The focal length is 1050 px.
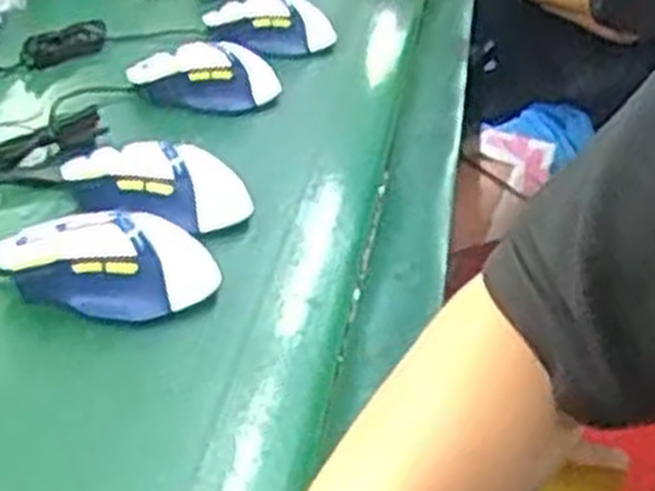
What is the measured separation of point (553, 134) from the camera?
1304 millimetres

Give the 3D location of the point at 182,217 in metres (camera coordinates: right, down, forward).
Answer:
(-0.090, -0.016, 0.658)

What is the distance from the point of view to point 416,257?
66.8cm

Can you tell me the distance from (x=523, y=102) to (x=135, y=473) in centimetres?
92.9

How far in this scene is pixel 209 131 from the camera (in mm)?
810

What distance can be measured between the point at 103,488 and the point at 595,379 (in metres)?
0.228

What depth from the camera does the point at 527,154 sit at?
1289 mm

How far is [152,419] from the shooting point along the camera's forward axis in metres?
0.511

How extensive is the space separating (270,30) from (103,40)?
152 mm

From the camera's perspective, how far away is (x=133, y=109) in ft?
2.674

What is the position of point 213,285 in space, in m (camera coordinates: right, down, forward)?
(-0.065, 0.024, 0.600)

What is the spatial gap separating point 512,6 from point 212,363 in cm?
81.1

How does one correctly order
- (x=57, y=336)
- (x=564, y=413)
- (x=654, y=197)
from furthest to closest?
(x=57, y=336) → (x=564, y=413) → (x=654, y=197)

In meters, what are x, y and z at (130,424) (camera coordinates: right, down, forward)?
(-0.096, 0.088, 0.506)

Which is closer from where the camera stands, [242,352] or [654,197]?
[654,197]

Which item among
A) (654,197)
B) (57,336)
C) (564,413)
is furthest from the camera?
(57,336)

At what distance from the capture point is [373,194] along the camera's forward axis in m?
0.776

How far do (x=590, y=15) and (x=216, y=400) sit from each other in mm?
835

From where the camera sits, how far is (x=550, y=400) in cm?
38.9

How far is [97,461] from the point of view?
482 mm

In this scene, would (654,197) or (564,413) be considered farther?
(564,413)

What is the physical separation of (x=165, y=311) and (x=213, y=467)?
4.77 inches
